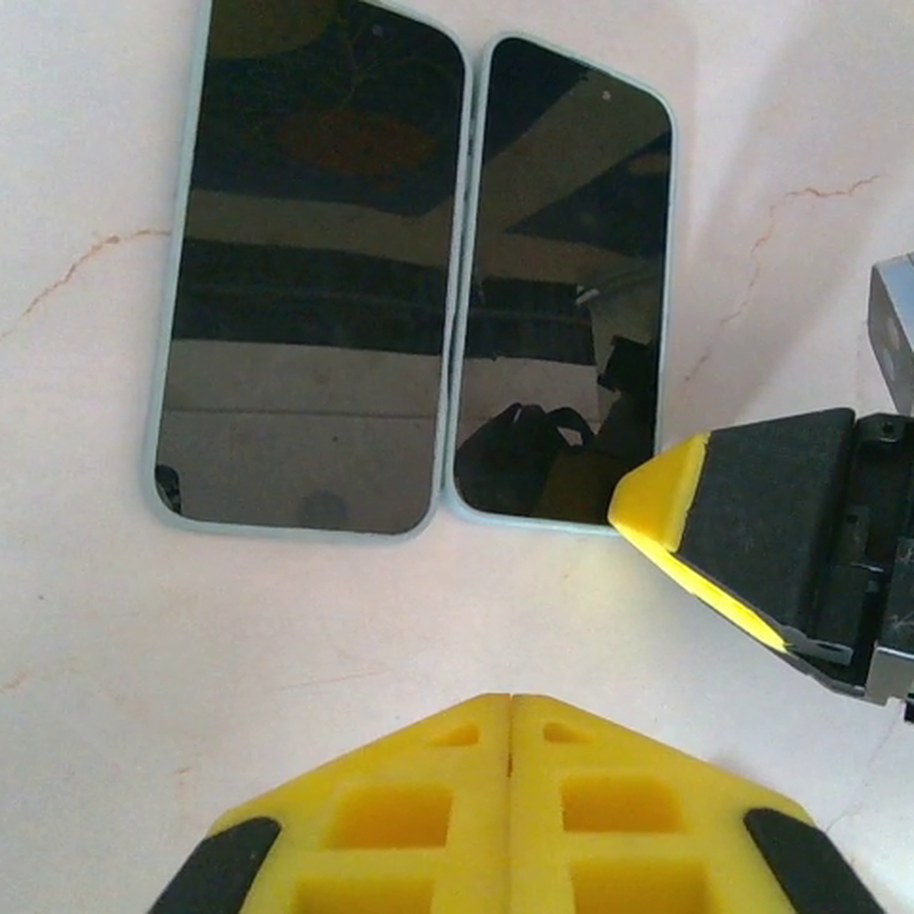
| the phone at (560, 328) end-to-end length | 14.7 centimeters |
